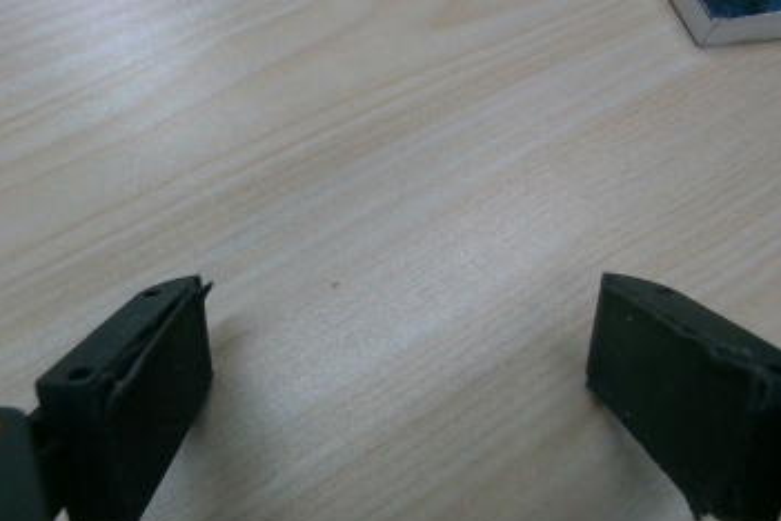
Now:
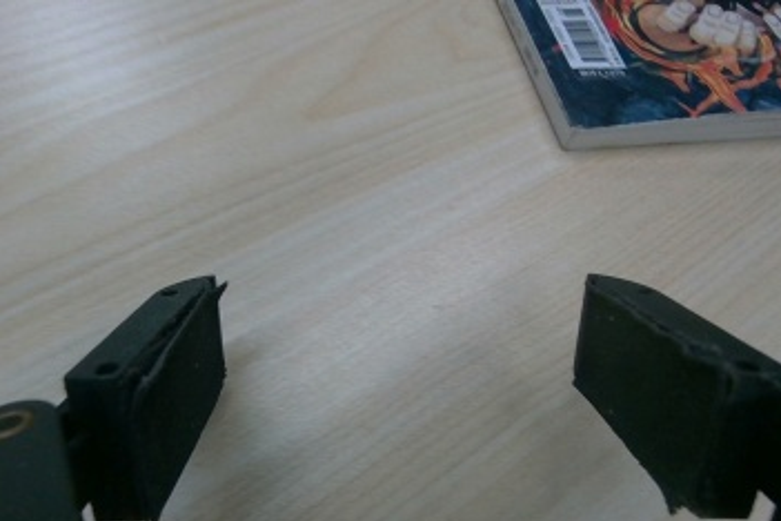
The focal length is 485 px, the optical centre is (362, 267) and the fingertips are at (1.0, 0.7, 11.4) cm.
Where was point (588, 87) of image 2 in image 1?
out of view
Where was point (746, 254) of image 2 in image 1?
out of view
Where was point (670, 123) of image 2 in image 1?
out of view
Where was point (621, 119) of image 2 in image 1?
[768, 7]
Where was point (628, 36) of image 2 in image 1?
out of view
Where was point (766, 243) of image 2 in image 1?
out of view
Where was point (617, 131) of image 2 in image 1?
[764, 19]
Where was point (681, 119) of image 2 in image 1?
out of view
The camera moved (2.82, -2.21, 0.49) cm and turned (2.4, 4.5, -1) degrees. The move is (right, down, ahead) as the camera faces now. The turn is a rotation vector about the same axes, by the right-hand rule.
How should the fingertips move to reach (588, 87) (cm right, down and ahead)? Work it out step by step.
Same point in image 1: out of view, so can't triangulate
Depth by eye ≈ 15.1 cm
Right of the camera = (x − centre x) × depth / focal length = (588 − 362) × 15.1 / 485 = 7.0 cm
Down from the camera = (y − centre y) × depth / focal length = (87 − 267) × 15.1 / 485 = -5.6 cm
Offset = (right, down, depth) − fingertips = (7.0, -5.6, 15.1) − (1.0, 0.7, 11.4) = (6.0, -6.3, 3.7) cm
Is that point where the fingertips would close? no
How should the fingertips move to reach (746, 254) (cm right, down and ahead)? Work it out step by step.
Same point in image 1: out of view, so can't triangulate
Depth by eye ≈ 13.7 cm
Right of the camera ≈ 11.0 cm
Down from the camera ≈ -0.4 cm
Offset = (right, down, depth) − fingertips = (11.0, -0.4, 13.7) − (1.0, 0.7, 11.4) = (10.0, -1.1, 2.3) cm
Is that point where the fingertips would close? no
